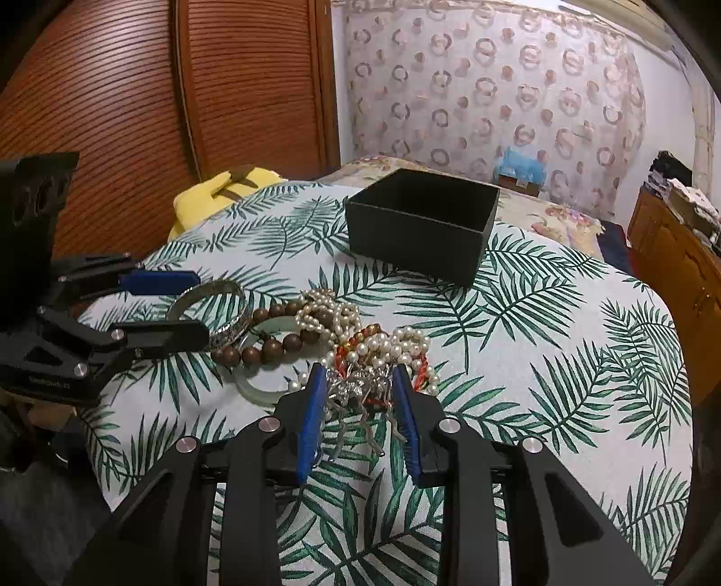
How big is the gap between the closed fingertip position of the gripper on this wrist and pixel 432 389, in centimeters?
5.5

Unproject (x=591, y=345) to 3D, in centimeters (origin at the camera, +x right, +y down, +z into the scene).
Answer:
(19.6, 3.5, 17.1)

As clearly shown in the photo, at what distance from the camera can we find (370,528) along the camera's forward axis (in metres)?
0.11

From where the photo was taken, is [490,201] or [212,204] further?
[212,204]

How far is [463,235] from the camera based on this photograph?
0.20m

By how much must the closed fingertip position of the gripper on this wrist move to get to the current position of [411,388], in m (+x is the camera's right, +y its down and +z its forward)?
(0.019, -0.005, -0.029)

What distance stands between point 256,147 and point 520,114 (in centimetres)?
171.9

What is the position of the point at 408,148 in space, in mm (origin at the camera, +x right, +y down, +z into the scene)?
(388, -1233, 1936)

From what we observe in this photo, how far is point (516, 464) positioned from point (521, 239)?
0.962 feet

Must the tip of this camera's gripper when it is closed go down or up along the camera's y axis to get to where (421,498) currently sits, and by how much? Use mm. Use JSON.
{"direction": "down", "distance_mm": 65}

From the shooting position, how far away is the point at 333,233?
31.4 cm

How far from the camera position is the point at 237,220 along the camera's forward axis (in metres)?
0.37

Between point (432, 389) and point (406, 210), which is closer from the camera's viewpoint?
point (432, 389)

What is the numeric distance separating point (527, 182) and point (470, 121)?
0.60m

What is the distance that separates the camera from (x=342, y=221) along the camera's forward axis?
0.34 metres

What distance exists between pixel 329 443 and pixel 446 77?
2203 millimetres

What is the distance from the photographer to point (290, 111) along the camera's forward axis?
3.247 ft

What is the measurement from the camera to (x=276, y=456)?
0.07m

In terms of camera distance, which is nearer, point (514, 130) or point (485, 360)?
point (485, 360)

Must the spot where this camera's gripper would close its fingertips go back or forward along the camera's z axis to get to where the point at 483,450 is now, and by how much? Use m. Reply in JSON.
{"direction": "back", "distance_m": 0.063}

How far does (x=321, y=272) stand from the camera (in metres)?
0.26

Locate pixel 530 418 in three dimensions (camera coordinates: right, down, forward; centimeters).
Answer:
(10.8, 7.2, 14.0)

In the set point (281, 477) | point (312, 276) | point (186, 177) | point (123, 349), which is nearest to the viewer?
point (281, 477)

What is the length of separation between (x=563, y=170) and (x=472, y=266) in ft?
6.59

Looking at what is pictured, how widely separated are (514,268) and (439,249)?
0.10 m

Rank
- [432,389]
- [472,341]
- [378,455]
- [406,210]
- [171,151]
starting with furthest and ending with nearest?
1. [171,151]
2. [406,210]
3. [472,341]
4. [432,389]
5. [378,455]

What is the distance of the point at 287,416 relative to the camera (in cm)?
8.5
